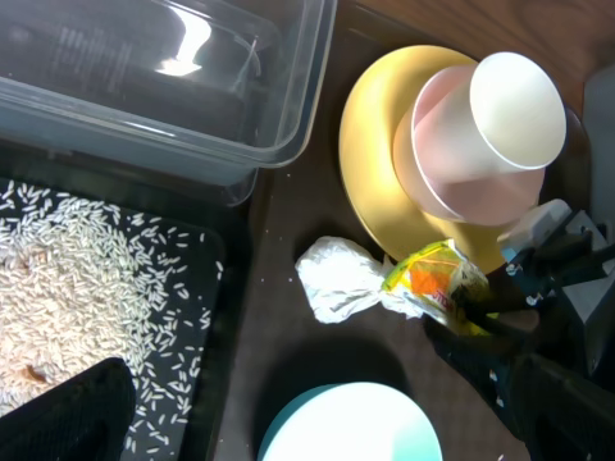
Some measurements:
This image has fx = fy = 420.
Between the spot at <598, 81> and the spot at <228, 99>, the nearer to the camera turns out to be the spot at <228, 99>.
From the look of it, the spot at <591, 181> is 38.1 cm from the camera.
The spot at <322, 220> has a depth from the camera of 29.7 cm.
Taking depth into account, the spot at <86, 80> and the spot at <40, 368> are 16.9 cm apart.
Looking through the camera, the spot at <337, 153> is about 30.8 cm away.
Along the camera's viewing axis, the spot at <86, 80> is 25.5 cm out.
The camera is separated from the spot at <40, 368> by 22.7 cm.
